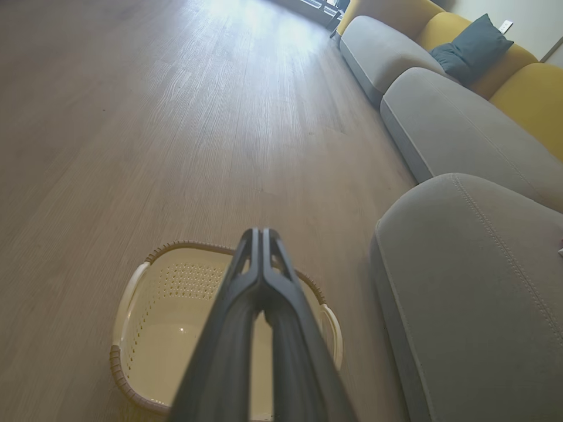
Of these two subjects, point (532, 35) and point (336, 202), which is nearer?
point (336, 202)

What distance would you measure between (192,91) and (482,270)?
106.3 cm

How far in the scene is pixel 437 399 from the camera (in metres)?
0.471

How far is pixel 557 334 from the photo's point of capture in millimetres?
376

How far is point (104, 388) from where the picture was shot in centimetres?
41.0

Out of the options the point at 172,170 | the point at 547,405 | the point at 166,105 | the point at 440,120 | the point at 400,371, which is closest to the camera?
the point at 547,405

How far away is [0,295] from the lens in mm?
435

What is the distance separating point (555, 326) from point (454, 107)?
106.4 cm

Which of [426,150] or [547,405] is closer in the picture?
[547,405]

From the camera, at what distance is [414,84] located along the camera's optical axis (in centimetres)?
145.2

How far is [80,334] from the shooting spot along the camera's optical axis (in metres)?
0.443

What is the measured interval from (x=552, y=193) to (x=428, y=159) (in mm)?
450

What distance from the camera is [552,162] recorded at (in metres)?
1.049

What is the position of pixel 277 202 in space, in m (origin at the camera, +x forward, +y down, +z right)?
(0.852, -0.025, -0.014)

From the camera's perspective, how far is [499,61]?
5.161ft

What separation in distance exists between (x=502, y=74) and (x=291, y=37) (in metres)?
1.454

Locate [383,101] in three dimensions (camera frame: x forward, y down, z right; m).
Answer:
(1.670, -0.638, 0.587)

